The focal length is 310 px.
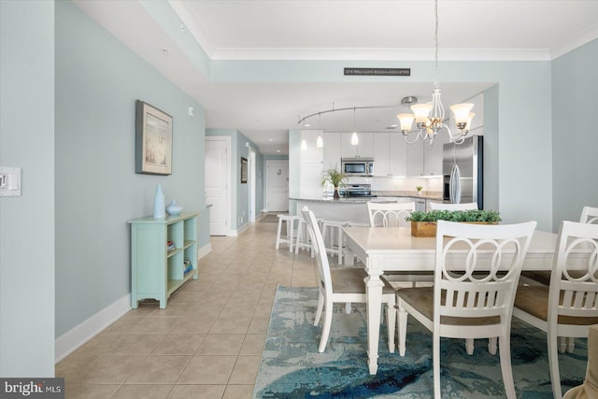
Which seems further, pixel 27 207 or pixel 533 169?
pixel 533 169

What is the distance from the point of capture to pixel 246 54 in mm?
3625

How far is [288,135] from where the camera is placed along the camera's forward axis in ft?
25.4

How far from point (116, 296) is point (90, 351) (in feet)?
1.89

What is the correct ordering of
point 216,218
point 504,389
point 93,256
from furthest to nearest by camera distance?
1. point 216,218
2. point 93,256
3. point 504,389

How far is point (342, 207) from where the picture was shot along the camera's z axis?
4.73 metres

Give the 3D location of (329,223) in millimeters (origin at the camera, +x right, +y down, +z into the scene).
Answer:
(424, 339, 4387)

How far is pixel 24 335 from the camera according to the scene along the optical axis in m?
1.15

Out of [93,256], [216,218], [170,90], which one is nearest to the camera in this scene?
[93,256]

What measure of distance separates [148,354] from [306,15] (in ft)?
9.70

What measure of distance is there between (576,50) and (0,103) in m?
4.72

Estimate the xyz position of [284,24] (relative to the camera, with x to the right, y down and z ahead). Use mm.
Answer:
(-139, -1677, 3016)

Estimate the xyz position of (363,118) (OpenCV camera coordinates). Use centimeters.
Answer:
(116, -146, 562)

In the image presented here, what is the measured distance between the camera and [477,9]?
9.05 ft

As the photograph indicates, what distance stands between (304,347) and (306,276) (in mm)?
1660

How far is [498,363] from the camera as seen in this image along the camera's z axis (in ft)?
6.00

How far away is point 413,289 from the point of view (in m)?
1.90

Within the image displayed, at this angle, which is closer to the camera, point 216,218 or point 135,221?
point 135,221

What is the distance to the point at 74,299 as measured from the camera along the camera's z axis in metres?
2.09

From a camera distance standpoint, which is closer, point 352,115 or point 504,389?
point 504,389

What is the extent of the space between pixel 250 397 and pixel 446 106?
4900 mm

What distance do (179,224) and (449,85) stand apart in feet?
11.4

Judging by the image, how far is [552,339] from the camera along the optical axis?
149 cm
